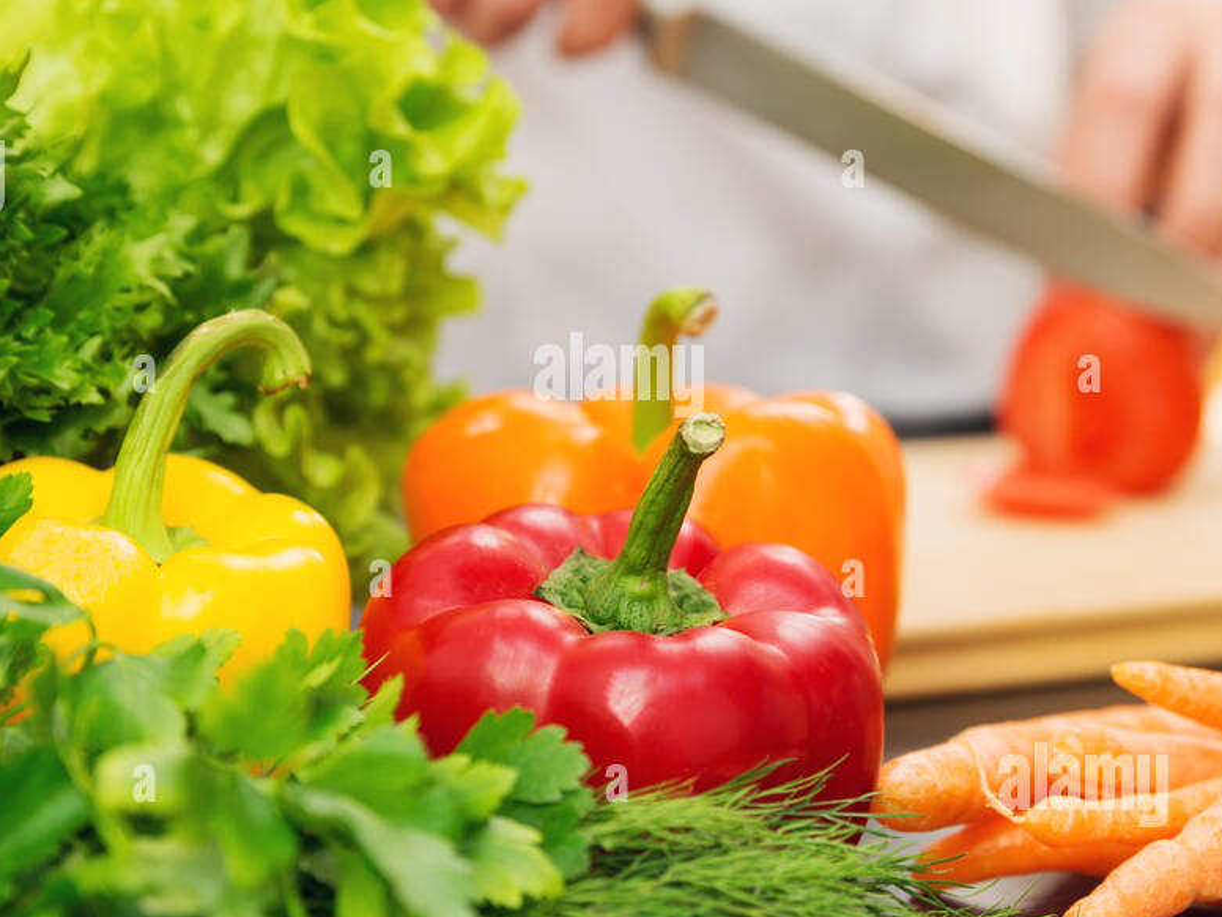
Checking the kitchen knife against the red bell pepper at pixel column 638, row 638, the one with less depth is the red bell pepper.
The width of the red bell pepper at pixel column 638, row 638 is 0.09 meters.
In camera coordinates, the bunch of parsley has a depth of 0.47 meters.
